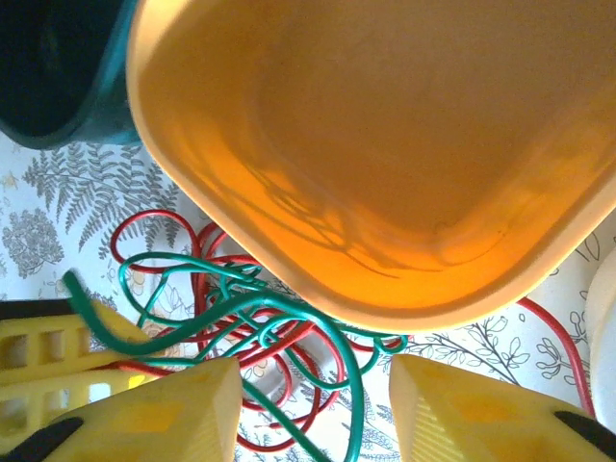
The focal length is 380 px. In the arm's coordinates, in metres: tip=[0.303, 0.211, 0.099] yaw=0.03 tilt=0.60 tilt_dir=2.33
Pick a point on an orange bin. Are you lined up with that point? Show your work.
Orange bin: at (409, 156)
Spot straight below the gripper: (390, 306)
Gap right in the image: about 0.010 m
Gap up in the image: about 0.067 m
Image right, in the arm's axes = (cos(yaw), sin(yaw)) = (cos(0.03), sin(0.03)) = (1.000, 0.030)
Image up, in the arm's axes = (-sin(yaw), cos(yaw)) = (-0.030, 1.000)
Move = gap right * image right + gap up * image up = 0.010 * (1.000, 0.030) + 0.067 * (-0.030, 1.000) = (0.008, 0.067) m
Target = tip + move = (0.303, 0.211) + (0.008, 0.067) = (0.311, 0.278) m
Distance to move = sqrt(0.008^2 + 0.067^2) = 0.067 m
Lined up (within 0.02 m)? 0.067 >= 0.02, so no
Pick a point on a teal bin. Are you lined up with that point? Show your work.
Teal bin: at (63, 47)
Spot straight below the gripper: (390, 306)
Gap right in the image: about -0.215 m
Gap up in the image: about 0.160 m
Image right, in the arm's axes = (cos(yaw), sin(yaw)) = (cos(0.03), sin(0.03)) = (1.000, 0.030)
Image up, in the arm's axes = (-sin(yaw), cos(yaw)) = (-0.030, 1.000)
Move = gap right * image right + gap up * image up = -0.215 * (1.000, 0.030) + 0.160 * (-0.030, 1.000) = (-0.220, 0.154) m
Target = tip + move = (0.303, 0.211) + (-0.220, 0.154) = (0.083, 0.365) m
Distance to move = sqrt((-0.220)^2 + 0.154^2) = 0.269 m
Lined up (within 0.02 m)? 0.269 >= 0.02, so no
